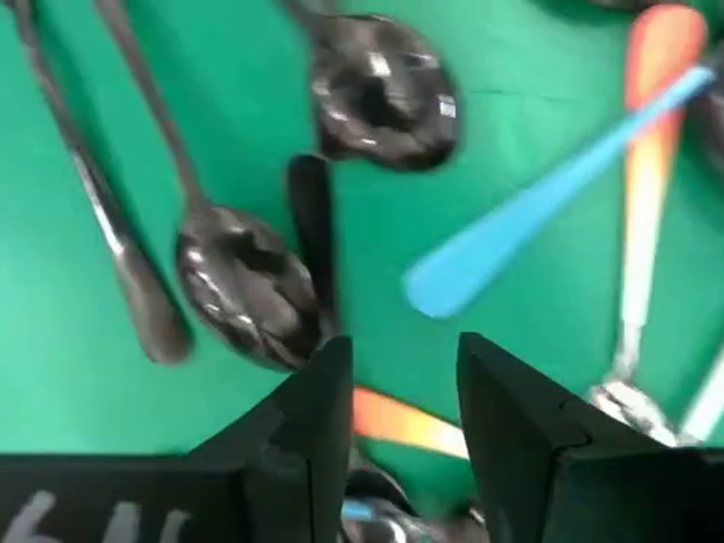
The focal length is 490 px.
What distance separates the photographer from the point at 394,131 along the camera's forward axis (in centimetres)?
16.3

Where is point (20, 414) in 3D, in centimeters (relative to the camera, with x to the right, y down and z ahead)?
(-15.2, 6.4, 21.2)

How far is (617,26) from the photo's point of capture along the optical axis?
5.92 inches

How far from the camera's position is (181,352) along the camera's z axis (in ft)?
0.638

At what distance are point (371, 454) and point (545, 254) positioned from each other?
10.4cm

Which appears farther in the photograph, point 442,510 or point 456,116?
point 442,510

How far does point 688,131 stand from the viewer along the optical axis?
0.154 meters

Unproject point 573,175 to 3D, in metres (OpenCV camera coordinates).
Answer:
(0.070, -0.032, 0.162)

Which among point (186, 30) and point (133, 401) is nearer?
point (186, 30)

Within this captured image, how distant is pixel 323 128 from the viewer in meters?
0.166

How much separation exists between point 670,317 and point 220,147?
0.169 m

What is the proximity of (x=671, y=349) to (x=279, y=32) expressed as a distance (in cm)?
17.4

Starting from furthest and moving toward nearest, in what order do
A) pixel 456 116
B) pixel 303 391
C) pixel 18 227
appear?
pixel 18 227 → pixel 456 116 → pixel 303 391

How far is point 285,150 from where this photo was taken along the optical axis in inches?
6.73

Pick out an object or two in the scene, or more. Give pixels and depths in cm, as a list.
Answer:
- light blue handle (551, 190): 16.4 cm
- orange handle (650, 91): 15.1 cm
- dark spoon (246, 287): 17.1 cm
- orange-handled spoon (395, 426): 19.2 cm

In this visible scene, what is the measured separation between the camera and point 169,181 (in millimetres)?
178

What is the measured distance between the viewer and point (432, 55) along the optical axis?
0.512 ft
